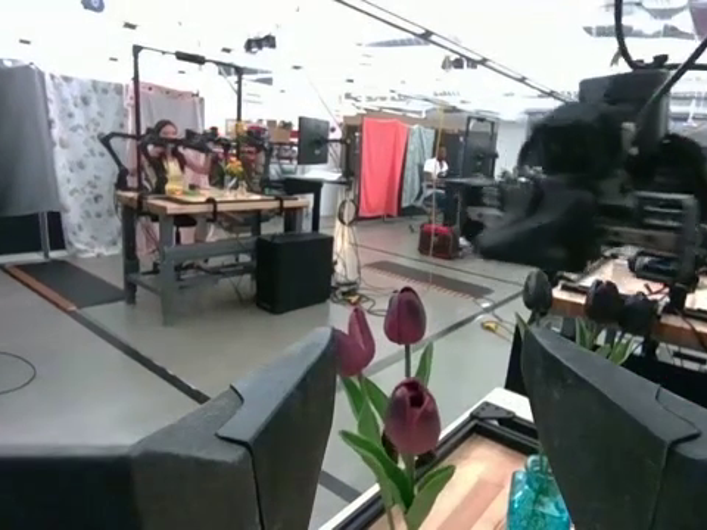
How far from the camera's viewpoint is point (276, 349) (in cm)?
308.9

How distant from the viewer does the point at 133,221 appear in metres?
3.69

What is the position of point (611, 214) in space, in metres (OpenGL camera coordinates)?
(0.171, 0.034, -0.301)

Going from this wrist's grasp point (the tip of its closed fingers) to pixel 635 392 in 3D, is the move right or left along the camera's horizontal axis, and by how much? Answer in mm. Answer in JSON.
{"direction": "right", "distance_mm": 24}

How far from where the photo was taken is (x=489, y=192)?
1.251 ft

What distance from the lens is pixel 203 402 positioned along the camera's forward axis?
2.45 m

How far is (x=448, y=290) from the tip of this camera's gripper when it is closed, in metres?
4.47

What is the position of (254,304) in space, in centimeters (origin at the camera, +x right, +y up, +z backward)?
(-78.5, -31.2, -387.9)

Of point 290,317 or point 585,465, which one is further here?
point 290,317

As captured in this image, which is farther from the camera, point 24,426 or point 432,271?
point 432,271

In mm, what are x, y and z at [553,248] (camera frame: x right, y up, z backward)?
(134, 11, -310)

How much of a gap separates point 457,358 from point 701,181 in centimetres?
283.8

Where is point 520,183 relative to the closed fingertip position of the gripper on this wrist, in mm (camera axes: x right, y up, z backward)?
(105, 81, -238)

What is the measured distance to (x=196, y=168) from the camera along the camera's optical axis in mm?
3760

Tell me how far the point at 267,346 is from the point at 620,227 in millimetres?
2977

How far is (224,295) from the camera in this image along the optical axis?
4041mm

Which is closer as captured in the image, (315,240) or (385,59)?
(315,240)

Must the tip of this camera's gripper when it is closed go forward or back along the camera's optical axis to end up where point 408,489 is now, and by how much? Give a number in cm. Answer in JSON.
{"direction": "forward", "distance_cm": 20.3}

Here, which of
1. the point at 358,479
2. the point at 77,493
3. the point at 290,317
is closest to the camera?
the point at 77,493

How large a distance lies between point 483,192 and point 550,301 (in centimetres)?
21.6

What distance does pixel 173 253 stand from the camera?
11.026 ft

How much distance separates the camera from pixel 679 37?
4459mm

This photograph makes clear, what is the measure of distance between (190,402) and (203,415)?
2.60m

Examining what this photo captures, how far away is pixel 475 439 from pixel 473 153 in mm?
5178

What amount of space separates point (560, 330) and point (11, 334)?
3.21 metres

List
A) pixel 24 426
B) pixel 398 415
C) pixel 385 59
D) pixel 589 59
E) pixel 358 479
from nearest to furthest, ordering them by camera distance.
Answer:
pixel 398 415, pixel 358 479, pixel 24 426, pixel 589 59, pixel 385 59

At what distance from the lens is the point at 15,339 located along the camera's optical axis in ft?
10.03
